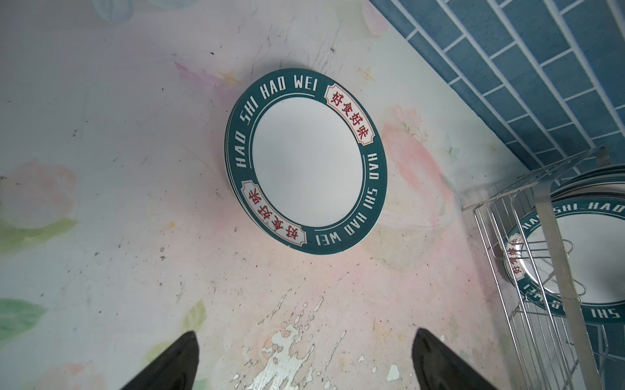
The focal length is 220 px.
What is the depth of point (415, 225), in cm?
31.9
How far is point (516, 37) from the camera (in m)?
0.342
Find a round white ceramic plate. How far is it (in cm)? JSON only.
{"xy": [307, 160], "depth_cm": 24.9}
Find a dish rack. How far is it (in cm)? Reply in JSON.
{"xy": [556, 355], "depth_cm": 45.6}
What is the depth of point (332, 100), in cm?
25.0
